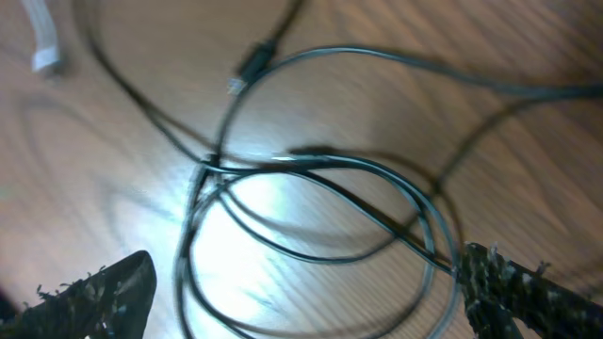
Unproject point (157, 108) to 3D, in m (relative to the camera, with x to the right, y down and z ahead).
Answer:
(-0.113, -0.048, 0.245)

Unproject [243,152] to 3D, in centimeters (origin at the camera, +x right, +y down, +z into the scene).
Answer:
(-4.2, -1.2, 23.3)

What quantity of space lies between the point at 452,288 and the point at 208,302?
188 mm

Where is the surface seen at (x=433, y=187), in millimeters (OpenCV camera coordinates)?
(92, 13, 207)

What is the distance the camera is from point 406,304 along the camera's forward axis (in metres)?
0.218

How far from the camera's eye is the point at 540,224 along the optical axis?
7.70 inches

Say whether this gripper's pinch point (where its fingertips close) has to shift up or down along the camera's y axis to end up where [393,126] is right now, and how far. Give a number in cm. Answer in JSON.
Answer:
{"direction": "up", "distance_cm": 6.3}

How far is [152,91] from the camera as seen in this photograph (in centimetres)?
24.4

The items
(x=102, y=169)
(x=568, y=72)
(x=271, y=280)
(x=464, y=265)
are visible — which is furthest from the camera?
(x=102, y=169)

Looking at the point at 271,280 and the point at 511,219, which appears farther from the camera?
the point at 271,280

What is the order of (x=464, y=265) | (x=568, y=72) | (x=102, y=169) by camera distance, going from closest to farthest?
(x=464, y=265) → (x=568, y=72) → (x=102, y=169)

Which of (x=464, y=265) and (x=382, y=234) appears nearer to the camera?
(x=464, y=265)

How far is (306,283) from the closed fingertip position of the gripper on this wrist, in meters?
0.148

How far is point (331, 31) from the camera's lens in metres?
0.211

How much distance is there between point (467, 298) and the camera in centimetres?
9.1

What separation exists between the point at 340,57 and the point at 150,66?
151 millimetres

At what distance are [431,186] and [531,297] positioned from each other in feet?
0.481

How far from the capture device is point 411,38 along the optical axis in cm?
20.1

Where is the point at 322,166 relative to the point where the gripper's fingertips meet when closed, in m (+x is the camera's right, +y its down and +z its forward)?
(0.018, -0.036, 0.127)

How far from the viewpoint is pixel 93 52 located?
252 millimetres

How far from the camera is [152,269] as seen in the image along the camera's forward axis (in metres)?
0.096

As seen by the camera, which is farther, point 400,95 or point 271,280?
point 271,280

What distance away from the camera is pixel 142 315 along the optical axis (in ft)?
0.292

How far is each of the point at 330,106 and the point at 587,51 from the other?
0.514ft

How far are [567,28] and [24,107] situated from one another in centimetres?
42.0

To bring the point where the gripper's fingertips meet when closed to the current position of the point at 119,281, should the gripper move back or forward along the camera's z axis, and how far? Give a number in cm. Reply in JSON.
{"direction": "back", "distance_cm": 1.7}

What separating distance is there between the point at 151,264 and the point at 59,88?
0.252 m
